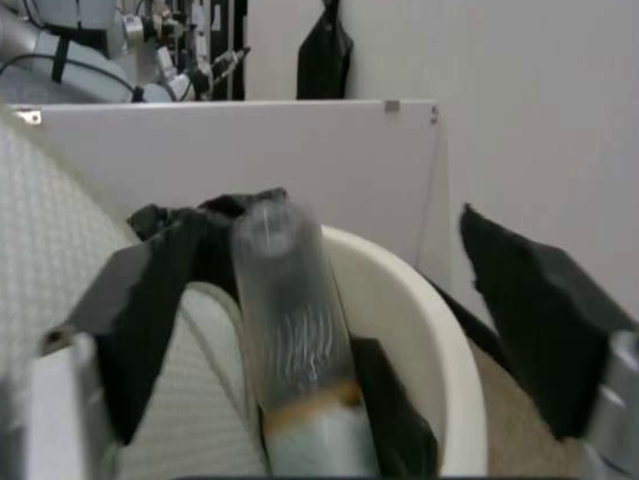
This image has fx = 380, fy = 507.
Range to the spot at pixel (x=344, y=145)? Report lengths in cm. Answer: 78.6
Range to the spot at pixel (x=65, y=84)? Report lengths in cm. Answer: 74.1
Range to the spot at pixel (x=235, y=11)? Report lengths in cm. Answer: 205.1
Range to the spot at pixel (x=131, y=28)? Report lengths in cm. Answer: 109.5
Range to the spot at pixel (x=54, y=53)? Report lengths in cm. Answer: 71.9
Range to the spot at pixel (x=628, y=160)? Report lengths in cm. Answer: 64.3
